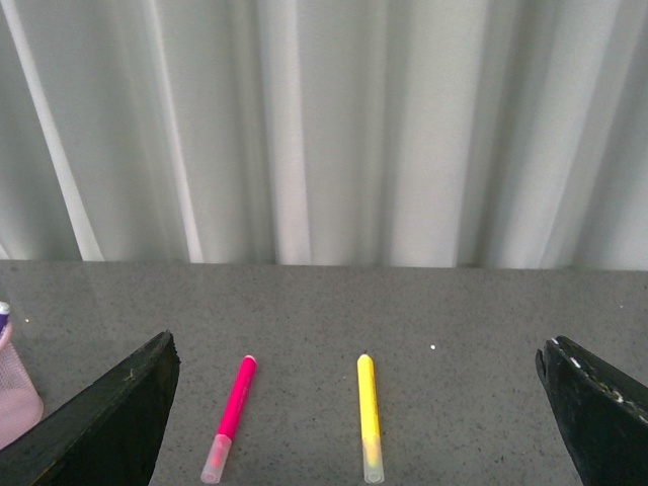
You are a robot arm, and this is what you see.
Q: distance from camera to the spot at pixel column 128, row 172, in millimetres? Use a full sentence.
A: The distance between the lens and the spot at pixel column 128, row 172 is 625 mm.
Q: How far is the pink pen @ column 230, row 415 from me, looking through this camera, in millimetres? Use a full sentence.
A: Relative to the camera, the pink pen @ column 230, row 415 sits at a depth of 400 mm.
Q: How much depth separates the spot at pixel column 567, row 374 from the spot at pixel column 424, row 189, in millimetres? Use a full sentence.
A: From the viewpoint, the spot at pixel column 424, row 189 is farther than the spot at pixel column 567, row 374 by approximately 488 mm.
Q: Depth estimate for the spot at pixel column 303, row 179, please. (Unit: millimetres) Use a full sentence.
A: Looking through the camera, the spot at pixel column 303, row 179 is about 562 mm away.
Q: In the actual world, the spot at pixel column 587, row 84 is how far from the pink pen @ column 230, row 415, in millimetres? Use a full sentence.
A: The straight-line distance between the spot at pixel column 587, row 84 and the pink pen @ column 230, row 415 is 519 mm.
